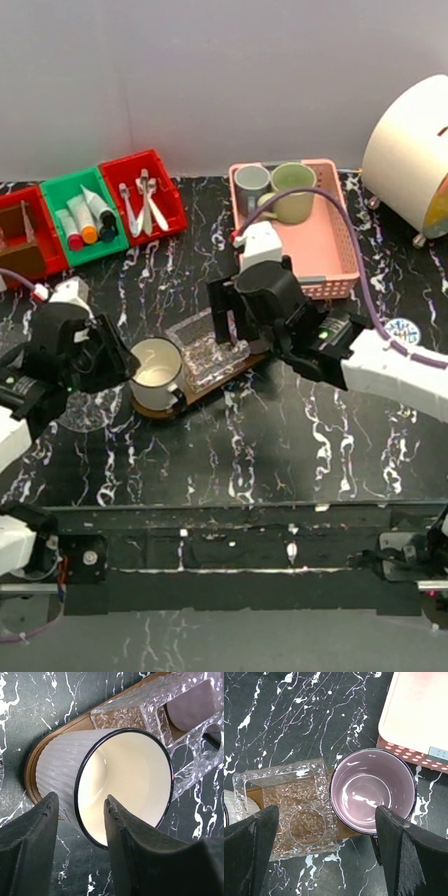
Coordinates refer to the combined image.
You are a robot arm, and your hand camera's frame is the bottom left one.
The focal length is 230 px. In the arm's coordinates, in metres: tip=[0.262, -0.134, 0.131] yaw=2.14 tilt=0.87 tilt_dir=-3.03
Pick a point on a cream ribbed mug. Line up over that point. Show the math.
Cream ribbed mug: at (122, 785)
Where the gripper would land: (39, 779)
Error right in the picture ~ 0.062 m
Error up in the picture ~ -0.002 m
Picture right, in the arm's axes = (cos(yaw), sin(yaw)) = (cos(2.14), sin(2.14)) = (-0.539, 0.842)
Picture up, in the arm's axes = (-sin(yaw), cos(yaw)) = (-0.842, -0.539)
Move = error right * picture right + error up * picture up = 0.062 * (-0.539, 0.842) + (-0.002) * (-0.842, -0.539) = (-0.032, 0.053) m
New position = tip + move = (0.262, -0.134) + (-0.032, 0.053) = (0.230, -0.081) m
Distance to move = sqrt((-0.032)**2 + 0.053**2) = 0.062 m
Already lined up (within 0.02 m)? 0.062 >= 0.02, so no
